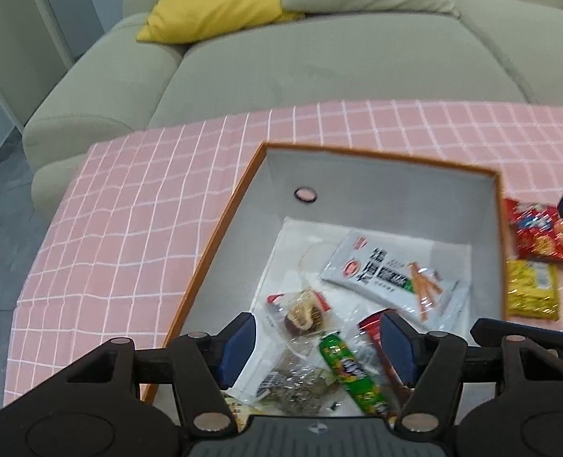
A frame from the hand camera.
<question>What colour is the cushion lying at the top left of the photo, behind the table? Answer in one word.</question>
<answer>Yellow</answer>
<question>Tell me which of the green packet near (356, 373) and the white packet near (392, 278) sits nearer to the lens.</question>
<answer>the green packet</answer>
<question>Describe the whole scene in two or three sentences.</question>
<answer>An open box with pale inner walls stands on a pink and white checked cloth, holding several small packets, including a white one, a green one and a dark red one. More red and yellow packets lie on the cloth to the right of the box. A grey-green sofa is behind it, and black gripper parts are visible along the bottom edge.</answer>
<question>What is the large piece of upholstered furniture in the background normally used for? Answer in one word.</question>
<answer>Sitting</answer>
